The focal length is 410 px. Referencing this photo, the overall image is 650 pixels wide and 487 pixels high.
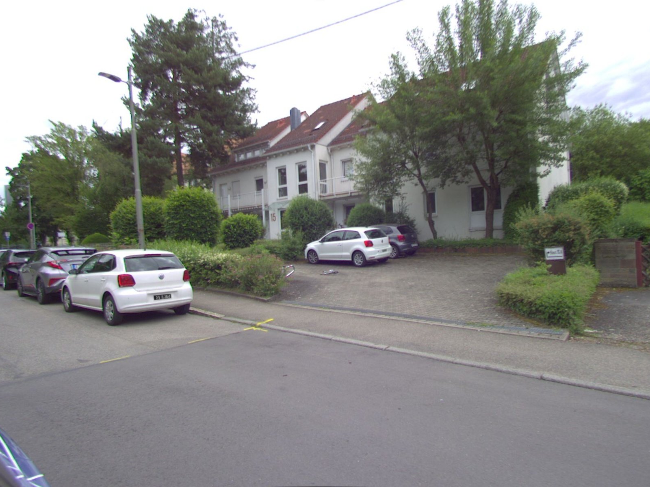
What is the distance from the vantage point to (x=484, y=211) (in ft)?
58.9

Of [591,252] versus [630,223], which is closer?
[591,252]

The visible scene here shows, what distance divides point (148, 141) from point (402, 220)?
1617 cm

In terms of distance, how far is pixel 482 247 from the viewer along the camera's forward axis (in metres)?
11.3

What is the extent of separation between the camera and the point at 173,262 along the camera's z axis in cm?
826

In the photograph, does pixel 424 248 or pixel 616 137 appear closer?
pixel 424 248

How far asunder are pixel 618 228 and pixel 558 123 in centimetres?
744

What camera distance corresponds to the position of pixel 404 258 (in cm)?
992

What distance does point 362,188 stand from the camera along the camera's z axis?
20.6 metres

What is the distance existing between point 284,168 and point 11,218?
62468mm

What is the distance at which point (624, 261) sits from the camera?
798 centimetres

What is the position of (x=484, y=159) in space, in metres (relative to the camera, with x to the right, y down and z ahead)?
(7.17, -3.69, 18.25)

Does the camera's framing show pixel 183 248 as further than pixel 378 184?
No

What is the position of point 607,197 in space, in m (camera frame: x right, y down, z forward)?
(8.32, -1.33, 11.97)

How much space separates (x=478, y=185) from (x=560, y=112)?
6330 millimetres

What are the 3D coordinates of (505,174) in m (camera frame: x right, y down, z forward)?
(8.18, -3.02, 18.36)

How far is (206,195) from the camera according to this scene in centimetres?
1645

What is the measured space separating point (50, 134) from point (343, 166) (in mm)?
42908

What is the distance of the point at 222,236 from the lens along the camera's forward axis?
1215 centimetres

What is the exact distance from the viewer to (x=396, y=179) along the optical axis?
70.8ft

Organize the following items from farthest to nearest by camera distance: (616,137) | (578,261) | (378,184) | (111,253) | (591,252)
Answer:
(616,137), (378,184), (111,253), (591,252), (578,261)

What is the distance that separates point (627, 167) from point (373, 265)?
443 inches

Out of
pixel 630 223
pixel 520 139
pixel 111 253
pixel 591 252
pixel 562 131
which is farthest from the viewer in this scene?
pixel 520 139
